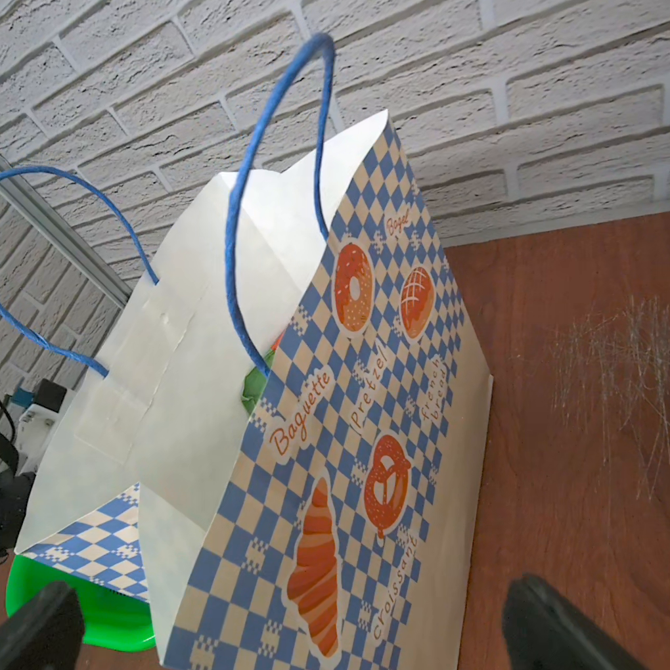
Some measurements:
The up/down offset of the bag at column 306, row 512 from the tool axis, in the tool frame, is 6 cm down.
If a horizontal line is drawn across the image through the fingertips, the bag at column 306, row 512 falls above it.
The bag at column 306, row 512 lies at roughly 20 cm from the camera.
